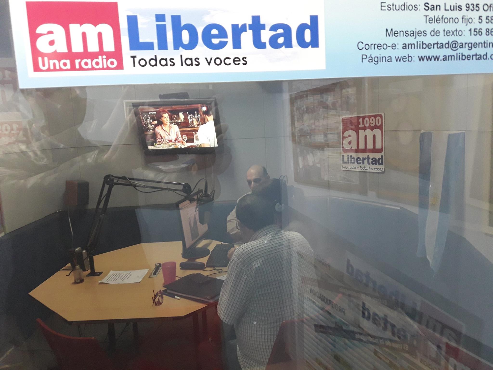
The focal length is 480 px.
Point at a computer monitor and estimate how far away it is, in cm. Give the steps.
Pixel: (191, 229)
Edges: (187, 199), (196, 258)
Span in pixels = √((196 - 187)² + (258 - 199)²) = 60 px
Physical span ≈ 41.1 cm
Distance = focal length × physical span / span in pixels = 480 × 41.1 / 60 = 328.8 cm
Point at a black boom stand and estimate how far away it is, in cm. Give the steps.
Pixel: (105, 196)
Edges: (86, 247), (185, 182)
Span in pixels = √((185 - 86)² + (247 - 182)²) = 118 px
Physical span ≈ 75.6 cm
Distance = focal length × physical span / span in pixels = 480 × 75.6 / 118 = 307.5 cm
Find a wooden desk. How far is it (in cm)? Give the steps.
Pixel: (122, 295)
Edges: (30, 295), (224, 273)
Span in pixels = √((224 - 30)² + (295 - 273)²) = 195 px
Physical span ≈ 120.8 cm
Distance = focal length × physical span / span in pixels = 480 × 120.8 / 195 = 297.4 cm
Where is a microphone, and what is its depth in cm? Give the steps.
Pixel: (205, 205)
Edges: (203, 224), (206, 180)
Span in pixels = √((206 - 203)² + (224 - 180)²) = 44 px
Physical span ≈ 29.3 cm
Distance = focal length × physical span / span in pixels = 480 × 29.3 / 44 = 319.6 cm
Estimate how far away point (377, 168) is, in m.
3.31
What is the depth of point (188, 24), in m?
2.31
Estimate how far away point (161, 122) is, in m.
2.95
